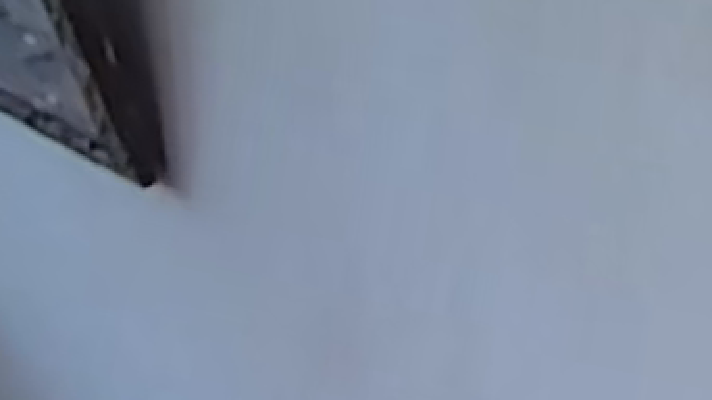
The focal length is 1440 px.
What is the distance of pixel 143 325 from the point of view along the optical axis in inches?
48.09

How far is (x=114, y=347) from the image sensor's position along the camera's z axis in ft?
4.21

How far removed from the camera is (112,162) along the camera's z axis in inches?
42.33

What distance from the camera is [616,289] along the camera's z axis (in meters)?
0.74

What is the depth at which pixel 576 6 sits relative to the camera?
701 mm

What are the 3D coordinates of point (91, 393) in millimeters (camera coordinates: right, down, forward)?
(-240, 176, 1346)

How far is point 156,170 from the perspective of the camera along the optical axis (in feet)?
3.53

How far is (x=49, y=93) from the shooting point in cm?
117.9

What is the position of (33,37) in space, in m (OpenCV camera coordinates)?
(-0.241, -0.123, 1.103)

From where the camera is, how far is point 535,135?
75.4 centimetres

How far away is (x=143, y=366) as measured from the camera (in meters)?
1.26
